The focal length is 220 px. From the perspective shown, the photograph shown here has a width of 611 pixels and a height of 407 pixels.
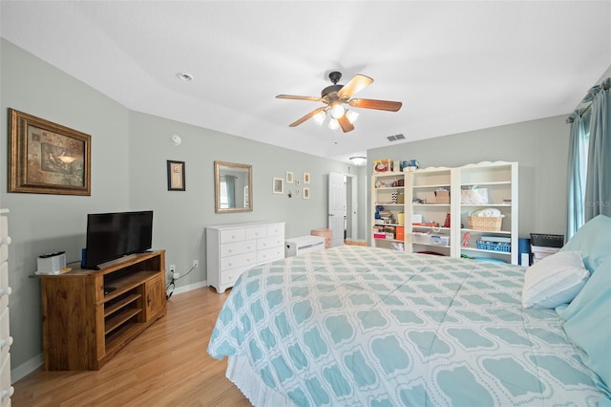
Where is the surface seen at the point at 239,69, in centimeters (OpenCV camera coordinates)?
(-64, -130, 213)

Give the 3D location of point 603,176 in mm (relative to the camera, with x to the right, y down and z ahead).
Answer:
(2182, -199, 1605)

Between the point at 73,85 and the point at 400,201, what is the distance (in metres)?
4.39

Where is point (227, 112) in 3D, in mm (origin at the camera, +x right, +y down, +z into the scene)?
(-1100, -1289, 3104)

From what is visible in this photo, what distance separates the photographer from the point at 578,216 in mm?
2195

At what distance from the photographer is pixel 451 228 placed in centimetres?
336

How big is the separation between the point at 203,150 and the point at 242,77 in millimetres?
1445

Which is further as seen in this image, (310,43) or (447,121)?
(447,121)

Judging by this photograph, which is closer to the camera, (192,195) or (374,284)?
(374,284)

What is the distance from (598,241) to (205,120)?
12.6ft

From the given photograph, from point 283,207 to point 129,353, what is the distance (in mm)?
3046

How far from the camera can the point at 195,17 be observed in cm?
155

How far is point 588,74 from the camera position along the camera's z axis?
2092 mm

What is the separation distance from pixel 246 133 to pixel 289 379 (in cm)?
340

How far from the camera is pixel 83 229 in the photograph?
2102mm

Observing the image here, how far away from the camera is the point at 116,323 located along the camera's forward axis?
6.31 feet

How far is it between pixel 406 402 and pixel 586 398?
50 centimetres

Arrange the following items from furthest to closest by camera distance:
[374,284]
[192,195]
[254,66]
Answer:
[192,195] → [254,66] → [374,284]

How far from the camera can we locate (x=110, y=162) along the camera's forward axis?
2.41 meters

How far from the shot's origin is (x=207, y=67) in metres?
2.11

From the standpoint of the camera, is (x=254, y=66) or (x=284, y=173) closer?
(x=254, y=66)

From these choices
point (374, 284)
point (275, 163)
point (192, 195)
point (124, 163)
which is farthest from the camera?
point (275, 163)

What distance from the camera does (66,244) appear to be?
76.5 inches
